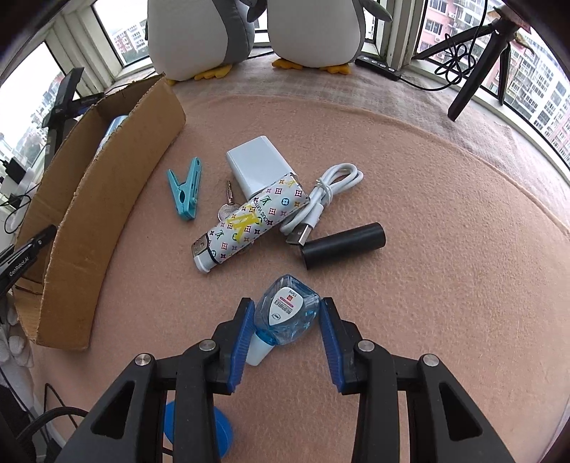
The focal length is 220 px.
Question: Tell me the distance between the camera and the surface at (x=455, y=159). I need it in cm. Number only.
Answer: 15.6

Question: Not the pixel distance, the real one: how far is the surface at (x=421, y=272) from the surface at (x=395, y=360) in cm? Number only.
Answer: 7.9

Question: What is the distance between the camera and the surface at (x=395, y=360) in cm? Number only.
Answer: 7.1

Question: Could you work out the distance between the surface at (x=434, y=230) and the surface at (x=393, y=258) in cm? Number only.
Answer: 4.4

Question: From the camera's point of view, is the surface at (x=393, y=258) more than 7.9 centimetres away? Answer yes or no.
Answer: Yes.

